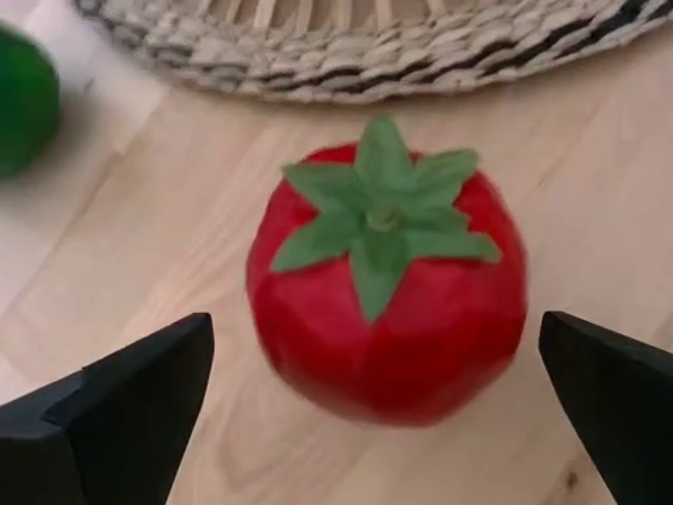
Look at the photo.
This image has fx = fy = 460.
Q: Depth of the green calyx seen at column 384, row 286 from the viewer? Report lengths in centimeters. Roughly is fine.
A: 9
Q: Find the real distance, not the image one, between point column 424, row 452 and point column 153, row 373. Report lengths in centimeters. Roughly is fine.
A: 9
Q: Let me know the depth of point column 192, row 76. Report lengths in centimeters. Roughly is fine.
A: 17
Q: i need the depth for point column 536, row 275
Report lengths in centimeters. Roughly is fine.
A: 13
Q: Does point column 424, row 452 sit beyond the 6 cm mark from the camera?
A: yes
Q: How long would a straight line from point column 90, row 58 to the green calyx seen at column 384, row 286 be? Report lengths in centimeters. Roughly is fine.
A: 18
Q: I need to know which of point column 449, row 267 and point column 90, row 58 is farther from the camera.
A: point column 90, row 58
